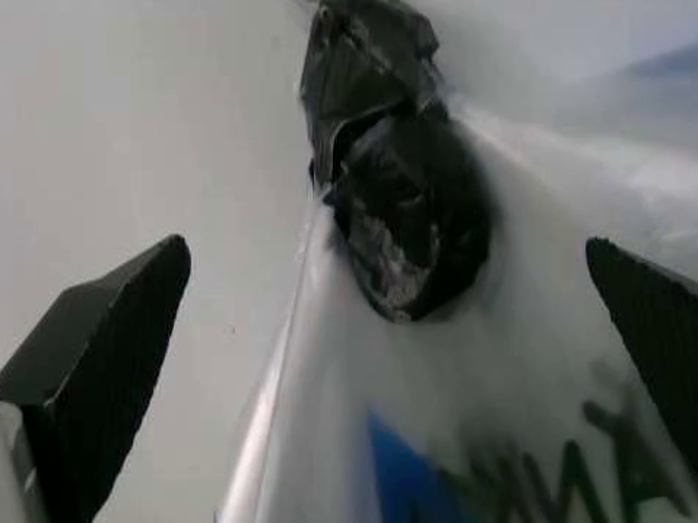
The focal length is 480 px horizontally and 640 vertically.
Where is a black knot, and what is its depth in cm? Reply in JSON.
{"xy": [392, 180], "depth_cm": 18.9}
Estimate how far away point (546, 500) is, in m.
0.195
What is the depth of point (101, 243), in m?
0.309
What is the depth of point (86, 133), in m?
0.300
